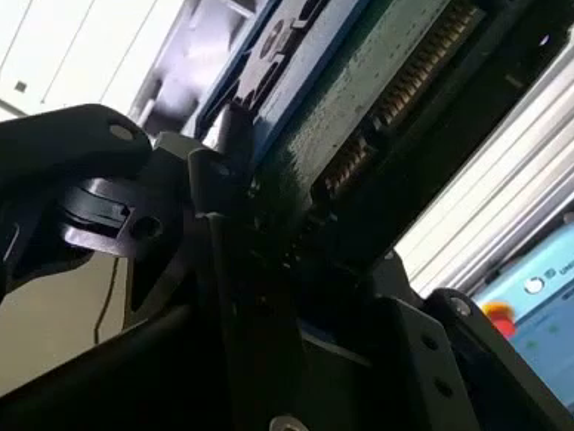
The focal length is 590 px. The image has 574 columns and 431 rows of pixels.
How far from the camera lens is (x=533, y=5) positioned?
92 millimetres

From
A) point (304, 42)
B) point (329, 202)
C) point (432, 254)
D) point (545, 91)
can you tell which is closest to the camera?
point (329, 202)

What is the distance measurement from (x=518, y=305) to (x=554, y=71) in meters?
0.214

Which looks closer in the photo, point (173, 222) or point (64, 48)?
point (173, 222)

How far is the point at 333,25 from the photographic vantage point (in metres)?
0.126

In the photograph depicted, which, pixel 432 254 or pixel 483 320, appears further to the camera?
pixel 432 254

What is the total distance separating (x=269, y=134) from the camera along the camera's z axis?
0.432ft

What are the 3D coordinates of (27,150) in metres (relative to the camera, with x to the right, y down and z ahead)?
(-0.042, -0.010, 0.091)

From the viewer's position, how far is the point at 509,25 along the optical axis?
9.3cm

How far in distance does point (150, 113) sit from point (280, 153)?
0.366 metres

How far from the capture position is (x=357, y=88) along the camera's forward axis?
0.363ft

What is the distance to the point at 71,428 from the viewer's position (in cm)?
6.5

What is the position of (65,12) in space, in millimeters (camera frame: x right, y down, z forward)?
(-170, -156, 432)

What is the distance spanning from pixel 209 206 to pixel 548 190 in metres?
0.493

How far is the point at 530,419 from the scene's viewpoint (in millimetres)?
102

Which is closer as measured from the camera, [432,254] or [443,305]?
[443,305]

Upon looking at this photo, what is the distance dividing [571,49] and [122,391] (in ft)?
1.594

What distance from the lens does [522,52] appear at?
0.311 feet

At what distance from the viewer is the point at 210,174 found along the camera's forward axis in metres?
0.119

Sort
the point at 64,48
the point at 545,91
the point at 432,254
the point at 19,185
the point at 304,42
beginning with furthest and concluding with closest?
the point at 432,254, the point at 545,91, the point at 64,48, the point at 304,42, the point at 19,185

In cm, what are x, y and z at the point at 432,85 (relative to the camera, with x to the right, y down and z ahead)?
(2.4, -2.2, 9.9)

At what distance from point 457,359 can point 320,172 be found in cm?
4.4
